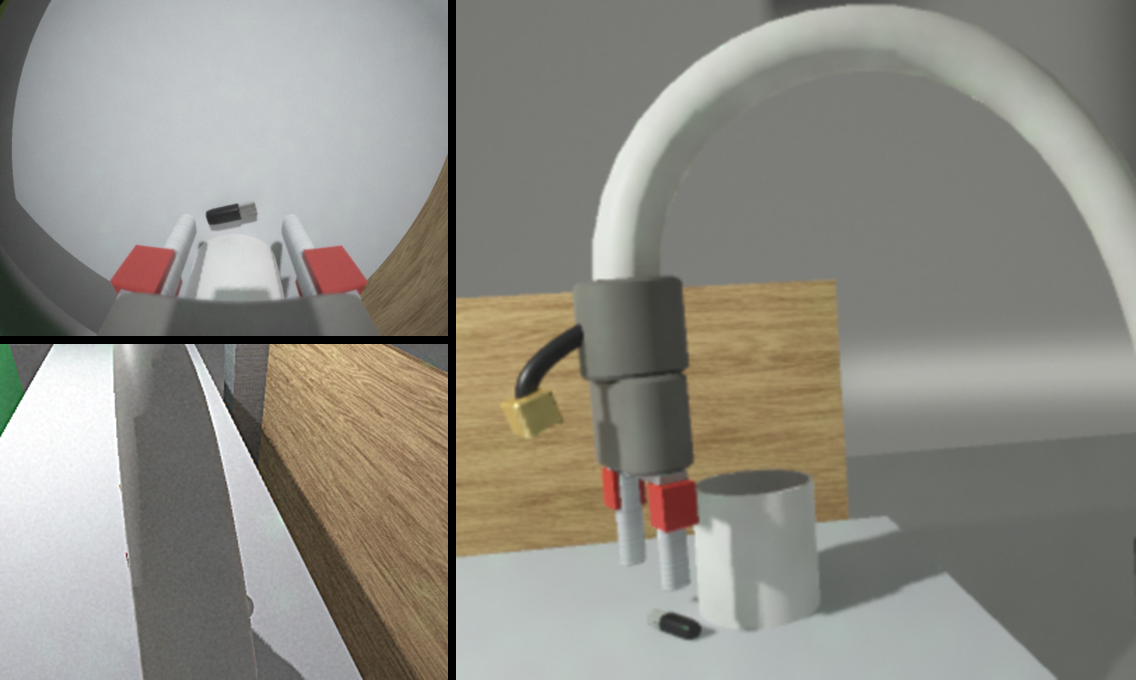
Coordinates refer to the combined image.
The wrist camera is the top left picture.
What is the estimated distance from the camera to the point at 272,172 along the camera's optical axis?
0.499ft

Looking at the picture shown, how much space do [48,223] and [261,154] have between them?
13.62 inches

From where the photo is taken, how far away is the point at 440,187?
24.1 cm

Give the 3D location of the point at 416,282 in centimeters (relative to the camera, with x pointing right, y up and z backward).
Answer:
(46.0, -27.1, -20.2)

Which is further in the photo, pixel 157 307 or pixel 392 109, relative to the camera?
pixel 392 109

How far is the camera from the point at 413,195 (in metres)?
0.142

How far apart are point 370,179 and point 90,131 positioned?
0.289 m

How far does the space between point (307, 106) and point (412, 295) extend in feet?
1.703

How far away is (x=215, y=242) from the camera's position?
16.5 centimetres

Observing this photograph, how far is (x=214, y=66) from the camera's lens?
134 mm

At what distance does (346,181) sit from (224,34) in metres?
0.171

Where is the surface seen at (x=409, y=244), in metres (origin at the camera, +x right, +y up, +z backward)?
(0.493, -0.197, -0.282)

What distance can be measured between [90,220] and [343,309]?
255 mm

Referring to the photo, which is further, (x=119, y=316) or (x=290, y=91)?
(x=290, y=91)

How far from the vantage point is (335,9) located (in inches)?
4.15

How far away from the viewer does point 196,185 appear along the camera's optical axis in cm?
16.1

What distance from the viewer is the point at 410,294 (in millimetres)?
196

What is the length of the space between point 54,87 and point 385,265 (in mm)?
782

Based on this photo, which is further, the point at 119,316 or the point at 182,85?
the point at 182,85

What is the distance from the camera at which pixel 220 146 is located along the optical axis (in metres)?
0.151

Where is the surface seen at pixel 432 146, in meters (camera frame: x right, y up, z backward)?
(0.258, 0.035, -0.123)
